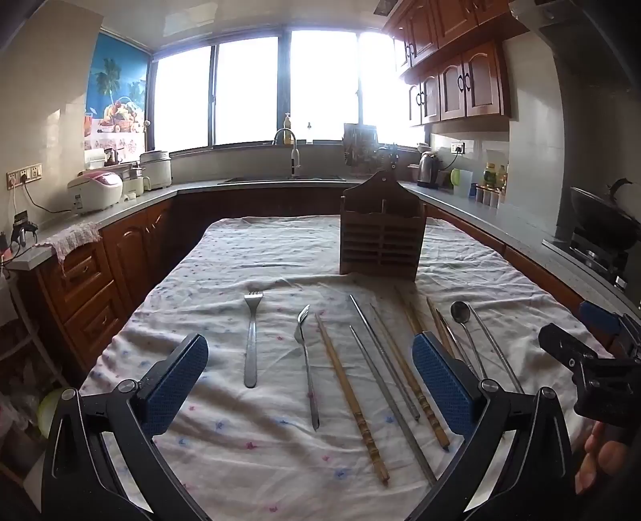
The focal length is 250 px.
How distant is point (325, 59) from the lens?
1.643 metres

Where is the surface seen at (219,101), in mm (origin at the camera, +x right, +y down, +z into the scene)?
(-804, -1461, 1788)

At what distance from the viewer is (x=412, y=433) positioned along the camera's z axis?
163 mm

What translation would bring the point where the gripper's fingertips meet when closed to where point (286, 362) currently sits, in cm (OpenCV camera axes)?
(-2.3, 7.3, 12.1)

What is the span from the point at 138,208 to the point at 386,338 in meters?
1.247

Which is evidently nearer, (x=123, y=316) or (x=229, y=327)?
(x=229, y=327)

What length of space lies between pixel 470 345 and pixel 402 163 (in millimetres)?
1820

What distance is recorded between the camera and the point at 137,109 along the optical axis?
152.3 cm

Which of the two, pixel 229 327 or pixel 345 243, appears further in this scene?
pixel 345 243

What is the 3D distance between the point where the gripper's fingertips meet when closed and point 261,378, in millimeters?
138

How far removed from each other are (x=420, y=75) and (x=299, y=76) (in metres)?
1.023

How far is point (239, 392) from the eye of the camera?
0.207 m

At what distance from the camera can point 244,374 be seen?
232 mm

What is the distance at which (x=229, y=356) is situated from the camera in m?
0.254

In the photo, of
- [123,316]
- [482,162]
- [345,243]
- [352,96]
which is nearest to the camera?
[345,243]

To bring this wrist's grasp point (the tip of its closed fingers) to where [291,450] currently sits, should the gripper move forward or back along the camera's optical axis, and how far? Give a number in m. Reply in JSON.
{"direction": "forward", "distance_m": 0.025}

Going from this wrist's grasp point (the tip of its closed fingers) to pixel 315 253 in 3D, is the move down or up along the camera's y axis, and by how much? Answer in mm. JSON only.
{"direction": "up", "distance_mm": 54}

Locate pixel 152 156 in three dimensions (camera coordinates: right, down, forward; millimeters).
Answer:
(-1156, -787, 1444)

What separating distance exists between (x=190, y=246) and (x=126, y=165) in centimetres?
78.1

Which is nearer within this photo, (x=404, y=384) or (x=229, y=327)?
(x=404, y=384)

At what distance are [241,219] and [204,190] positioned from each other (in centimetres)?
83.7

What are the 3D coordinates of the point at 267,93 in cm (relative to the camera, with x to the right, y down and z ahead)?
(-36.3, -148.6, 177.5)

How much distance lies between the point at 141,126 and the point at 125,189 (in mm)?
1028

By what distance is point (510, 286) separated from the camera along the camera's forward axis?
37.6 centimetres

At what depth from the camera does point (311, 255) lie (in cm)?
51.8

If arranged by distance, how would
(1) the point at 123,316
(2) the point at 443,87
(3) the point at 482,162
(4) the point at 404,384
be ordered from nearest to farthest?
(4) the point at 404,384
(1) the point at 123,316
(2) the point at 443,87
(3) the point at 482,162

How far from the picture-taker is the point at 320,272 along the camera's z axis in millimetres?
443
